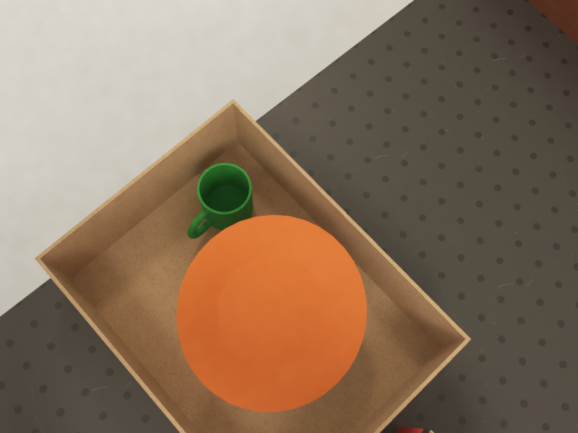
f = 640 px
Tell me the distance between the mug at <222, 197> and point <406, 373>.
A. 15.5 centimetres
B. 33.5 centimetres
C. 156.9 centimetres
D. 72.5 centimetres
B
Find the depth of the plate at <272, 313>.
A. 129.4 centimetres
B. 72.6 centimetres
B
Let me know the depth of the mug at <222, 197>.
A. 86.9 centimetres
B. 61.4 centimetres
A
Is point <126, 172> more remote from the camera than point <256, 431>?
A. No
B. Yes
B
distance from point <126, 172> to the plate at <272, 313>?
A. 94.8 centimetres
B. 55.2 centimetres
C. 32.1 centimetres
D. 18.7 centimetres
A
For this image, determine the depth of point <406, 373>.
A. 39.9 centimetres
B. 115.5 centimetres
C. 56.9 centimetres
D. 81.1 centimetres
D
